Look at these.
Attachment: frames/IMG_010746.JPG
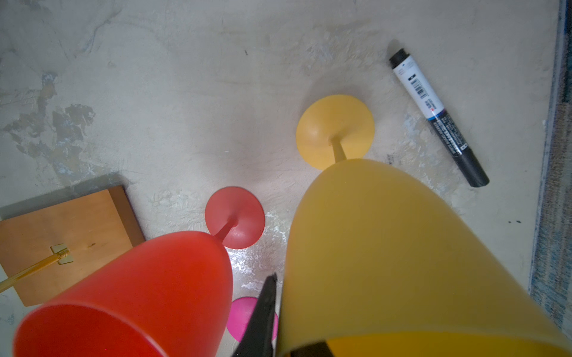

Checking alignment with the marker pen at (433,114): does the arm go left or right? right
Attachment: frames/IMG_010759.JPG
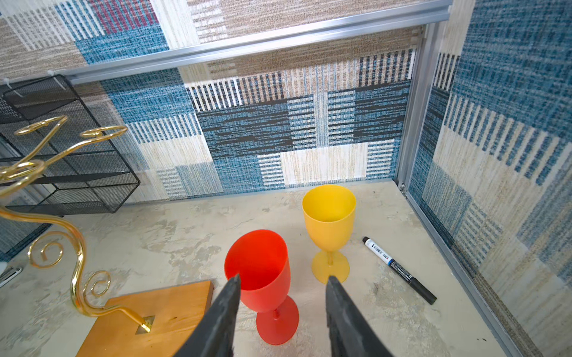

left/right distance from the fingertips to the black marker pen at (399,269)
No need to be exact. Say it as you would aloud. twenty-two centimetres to the right
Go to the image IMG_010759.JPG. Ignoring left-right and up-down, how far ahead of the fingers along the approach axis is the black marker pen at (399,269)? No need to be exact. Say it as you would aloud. nineteen centimetres
